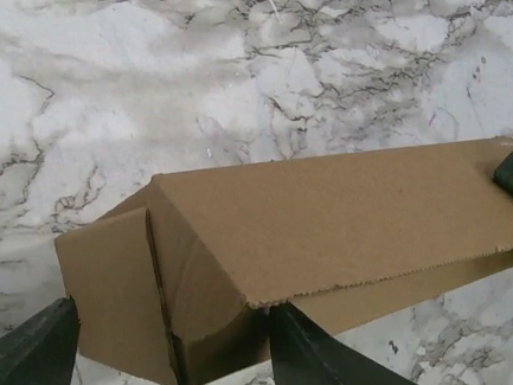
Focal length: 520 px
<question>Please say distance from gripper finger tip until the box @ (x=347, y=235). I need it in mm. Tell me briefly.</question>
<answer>The separation between the fingertips and the box @ (x=347, y=235) measures 54 mm.</answer>
